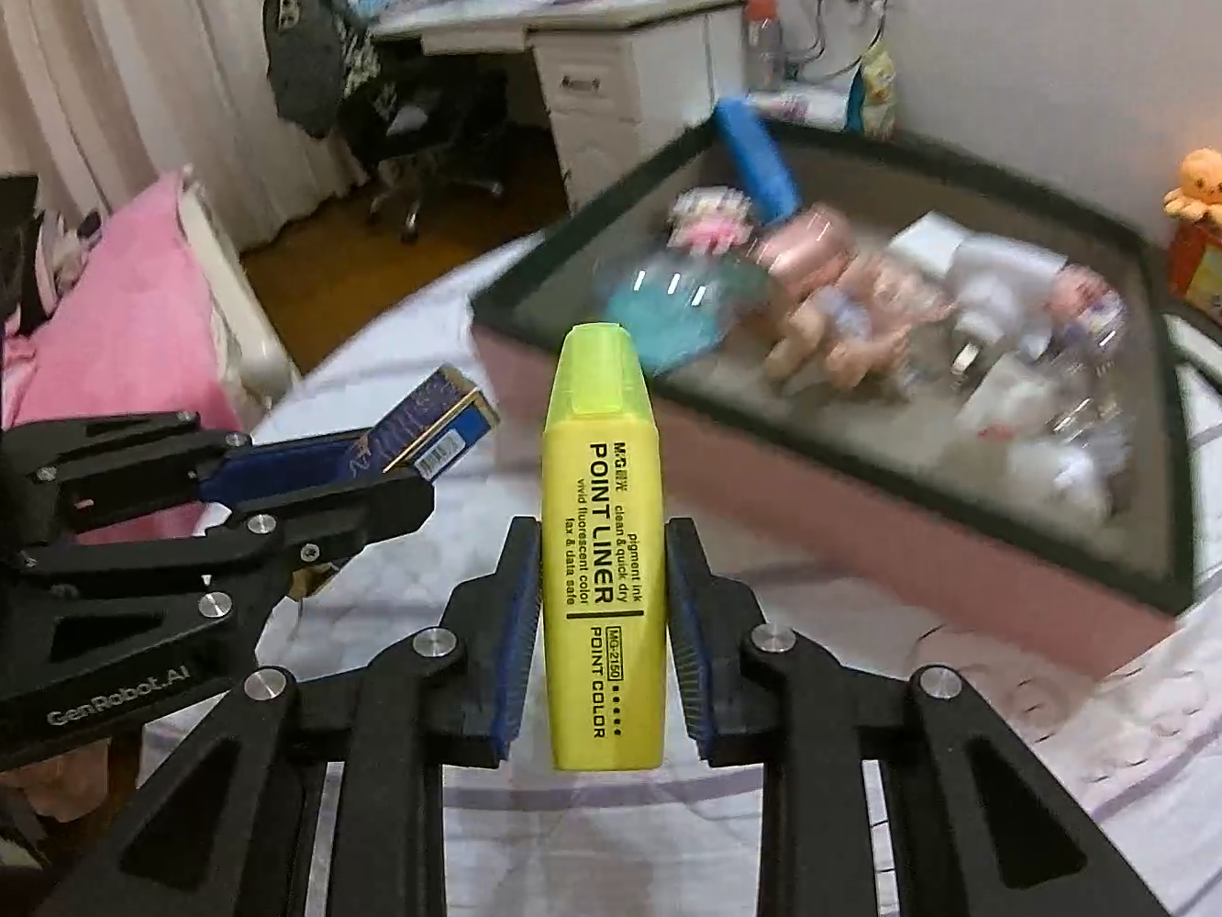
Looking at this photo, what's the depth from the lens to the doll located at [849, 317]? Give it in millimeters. 202
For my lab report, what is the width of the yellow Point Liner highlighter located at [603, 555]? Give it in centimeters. 2.3
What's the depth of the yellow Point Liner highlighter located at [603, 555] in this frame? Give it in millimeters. 100
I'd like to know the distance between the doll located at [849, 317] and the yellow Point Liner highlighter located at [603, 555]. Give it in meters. 0.152
